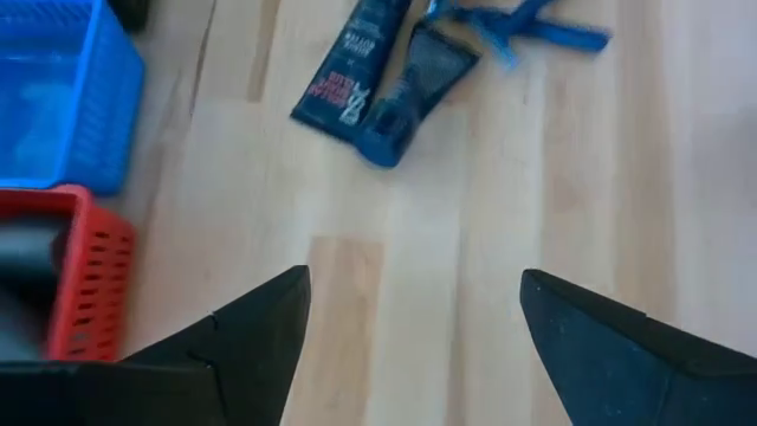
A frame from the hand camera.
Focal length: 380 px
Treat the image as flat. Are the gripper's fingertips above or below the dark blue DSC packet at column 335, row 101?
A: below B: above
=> A: below
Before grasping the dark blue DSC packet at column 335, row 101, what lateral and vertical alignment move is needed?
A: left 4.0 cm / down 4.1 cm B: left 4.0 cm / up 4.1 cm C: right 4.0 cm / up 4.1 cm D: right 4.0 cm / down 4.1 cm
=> B: left 4.0 cm / up 4.1 cm
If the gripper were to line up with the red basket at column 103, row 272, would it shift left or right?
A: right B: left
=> B: left
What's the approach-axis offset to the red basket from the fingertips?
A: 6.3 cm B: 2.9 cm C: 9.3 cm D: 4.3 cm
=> C: 9.3 cm
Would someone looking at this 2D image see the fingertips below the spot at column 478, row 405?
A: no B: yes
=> A: no
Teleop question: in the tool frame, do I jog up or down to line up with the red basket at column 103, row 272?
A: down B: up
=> A: down
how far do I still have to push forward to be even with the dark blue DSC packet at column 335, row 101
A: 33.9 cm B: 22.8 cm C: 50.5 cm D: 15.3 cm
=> D: 15.3 cm
